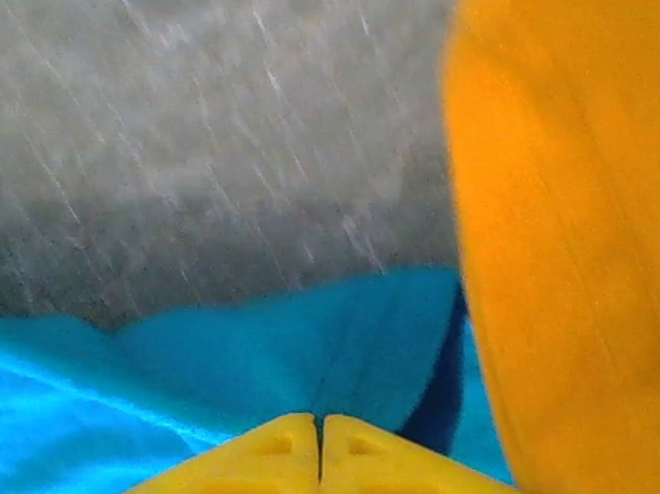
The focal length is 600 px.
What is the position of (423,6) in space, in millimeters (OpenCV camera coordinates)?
(22, -57, 139)

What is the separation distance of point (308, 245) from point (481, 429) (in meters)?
0.066

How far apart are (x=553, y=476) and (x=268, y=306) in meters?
0.105

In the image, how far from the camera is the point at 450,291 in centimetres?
14.7

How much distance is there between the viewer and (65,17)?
16.4 centimetres

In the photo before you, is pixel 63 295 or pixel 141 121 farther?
pixel 63 295

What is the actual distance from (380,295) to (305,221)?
0.095 feet

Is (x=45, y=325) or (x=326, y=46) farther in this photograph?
(x=45, y=325)

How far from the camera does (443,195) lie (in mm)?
151

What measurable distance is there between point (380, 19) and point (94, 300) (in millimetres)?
124

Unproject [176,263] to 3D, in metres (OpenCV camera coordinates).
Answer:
(-0.046, 0.005, 0.179)

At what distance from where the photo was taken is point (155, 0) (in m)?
0.156

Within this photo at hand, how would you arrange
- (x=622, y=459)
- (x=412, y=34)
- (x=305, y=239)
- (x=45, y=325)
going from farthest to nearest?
(x=45, y=325) > (x=305, y=239) > (x=412, y=34) > (x=622, y=459)

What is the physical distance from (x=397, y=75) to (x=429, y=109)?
11 millimetres

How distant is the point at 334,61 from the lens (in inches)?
5.83

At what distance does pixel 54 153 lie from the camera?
0.586 ft

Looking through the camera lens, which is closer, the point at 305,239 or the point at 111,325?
the point at 305,239

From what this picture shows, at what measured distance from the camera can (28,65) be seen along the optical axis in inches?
6.77

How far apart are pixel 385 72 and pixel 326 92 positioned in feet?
0.051

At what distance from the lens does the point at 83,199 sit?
181 mm

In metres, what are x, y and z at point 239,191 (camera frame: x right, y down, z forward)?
(-0.025, -0.015, 0.166)

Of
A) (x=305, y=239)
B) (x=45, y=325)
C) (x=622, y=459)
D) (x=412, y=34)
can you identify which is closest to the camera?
(x=622, y=459)

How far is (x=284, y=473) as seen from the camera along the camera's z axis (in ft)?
0.239
